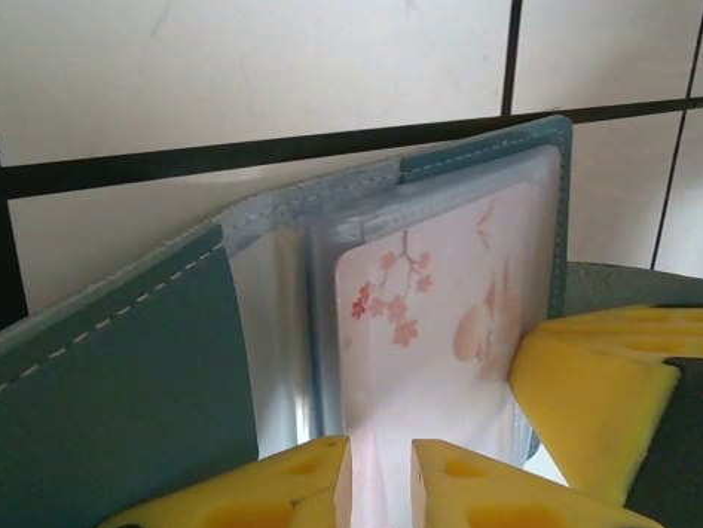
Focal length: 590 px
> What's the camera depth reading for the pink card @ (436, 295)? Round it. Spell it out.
Four inches.
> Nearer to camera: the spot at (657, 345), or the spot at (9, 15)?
The spot at (9, 15).
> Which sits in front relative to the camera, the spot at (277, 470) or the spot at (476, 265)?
The spot at (277, 470).
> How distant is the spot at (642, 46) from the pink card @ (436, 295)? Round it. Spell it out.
Four inches.
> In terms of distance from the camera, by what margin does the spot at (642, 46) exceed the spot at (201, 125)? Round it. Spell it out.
Three inches.
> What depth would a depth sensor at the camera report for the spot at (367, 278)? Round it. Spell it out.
Four inches.
